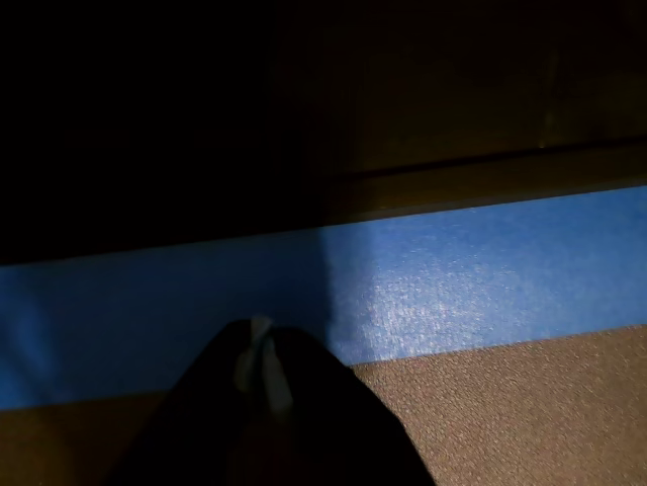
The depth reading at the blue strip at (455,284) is 4.4 inches.
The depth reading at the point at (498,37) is 3.9 inches.
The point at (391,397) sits 4.7 inches from the camera.
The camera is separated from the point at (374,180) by 4.3 inches.
